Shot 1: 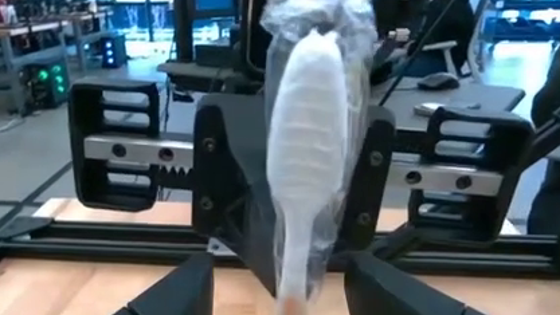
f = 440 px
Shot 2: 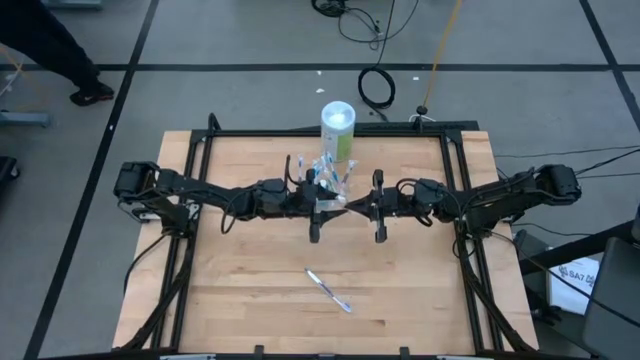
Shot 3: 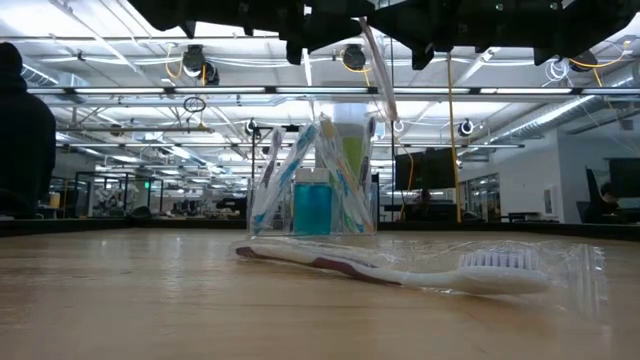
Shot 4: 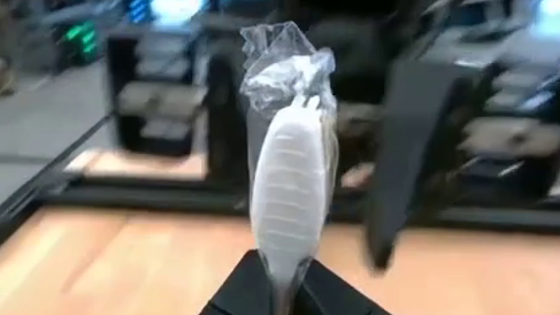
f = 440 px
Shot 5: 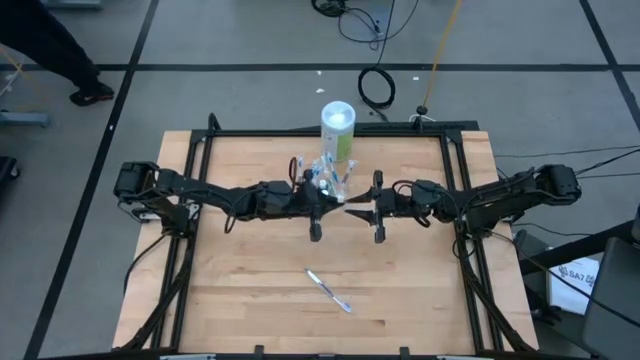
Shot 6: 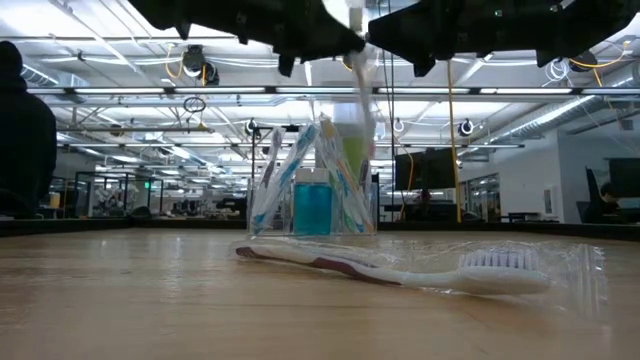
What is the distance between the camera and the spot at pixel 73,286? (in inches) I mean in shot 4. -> 16.8
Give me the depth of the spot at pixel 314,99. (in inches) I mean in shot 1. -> 4.0
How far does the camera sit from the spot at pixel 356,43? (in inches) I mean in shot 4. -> 7.0
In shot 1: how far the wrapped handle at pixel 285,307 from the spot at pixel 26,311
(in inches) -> 18.2
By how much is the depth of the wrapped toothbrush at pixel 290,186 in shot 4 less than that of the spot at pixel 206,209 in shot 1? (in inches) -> 3.2
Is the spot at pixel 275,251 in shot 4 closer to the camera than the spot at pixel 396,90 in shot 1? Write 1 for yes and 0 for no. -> 1
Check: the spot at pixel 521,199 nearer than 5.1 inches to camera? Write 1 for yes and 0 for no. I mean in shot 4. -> 0
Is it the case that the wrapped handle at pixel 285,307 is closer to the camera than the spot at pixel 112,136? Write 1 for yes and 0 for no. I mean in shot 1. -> 1
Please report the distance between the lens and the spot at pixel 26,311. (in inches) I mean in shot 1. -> 17.5
